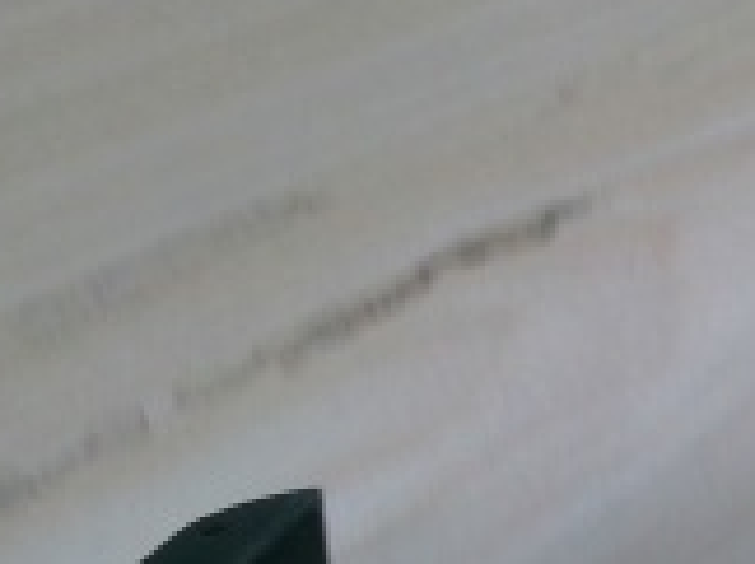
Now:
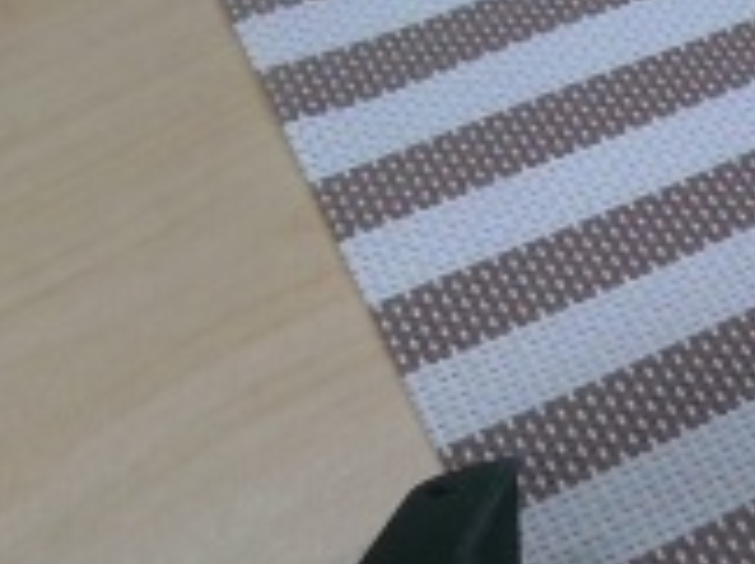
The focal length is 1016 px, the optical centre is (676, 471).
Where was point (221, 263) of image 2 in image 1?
out of view
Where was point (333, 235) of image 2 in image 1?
out of view
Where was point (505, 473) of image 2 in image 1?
on the gripper
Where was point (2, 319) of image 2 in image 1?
out of view
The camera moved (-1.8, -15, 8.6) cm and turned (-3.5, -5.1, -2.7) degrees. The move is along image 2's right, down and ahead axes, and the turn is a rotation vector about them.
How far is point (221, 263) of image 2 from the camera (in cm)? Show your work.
In image 1: out of view, so can't triangulate
Depth by eye ≈ 13.5 cm
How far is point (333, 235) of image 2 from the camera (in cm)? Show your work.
In image 1: out of view, so can't triangulate
Depth by eye ≈ 13.7 cm
